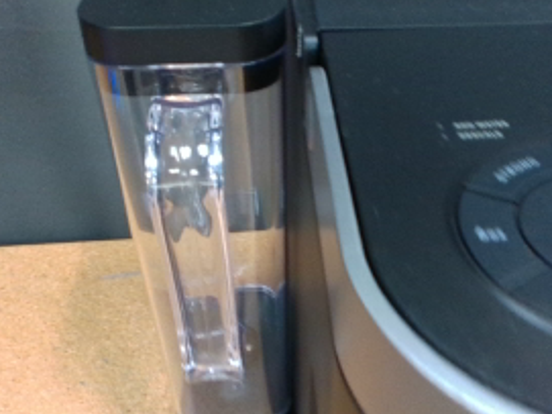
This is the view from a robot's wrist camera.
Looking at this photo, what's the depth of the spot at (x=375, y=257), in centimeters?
13.5

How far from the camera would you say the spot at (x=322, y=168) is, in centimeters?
17.2

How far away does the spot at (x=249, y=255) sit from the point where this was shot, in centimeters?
30.2

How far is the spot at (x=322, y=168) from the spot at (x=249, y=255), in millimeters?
137

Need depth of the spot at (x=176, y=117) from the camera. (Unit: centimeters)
23.4

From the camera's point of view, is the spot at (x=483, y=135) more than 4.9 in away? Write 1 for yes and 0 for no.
1

